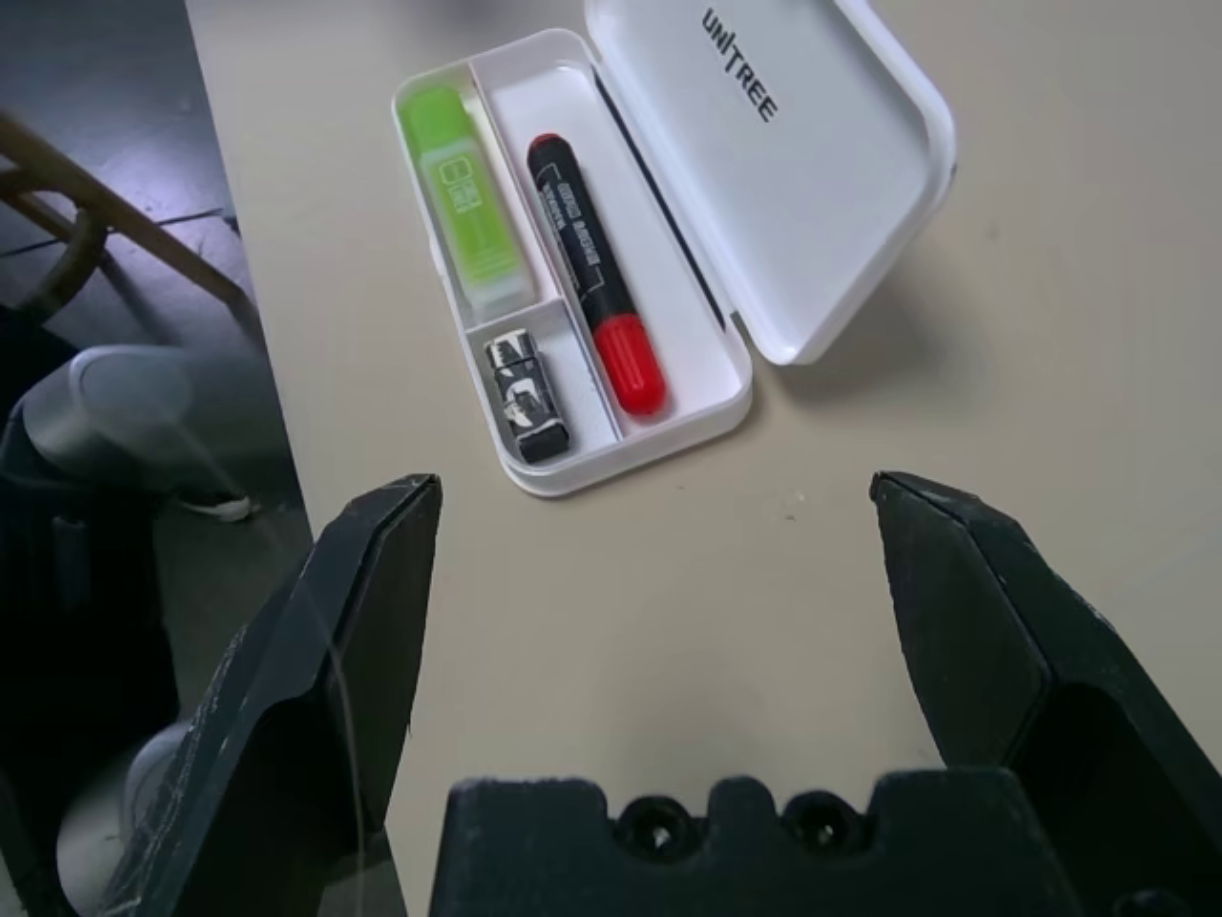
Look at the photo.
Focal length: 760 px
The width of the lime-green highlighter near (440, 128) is 25 mm.
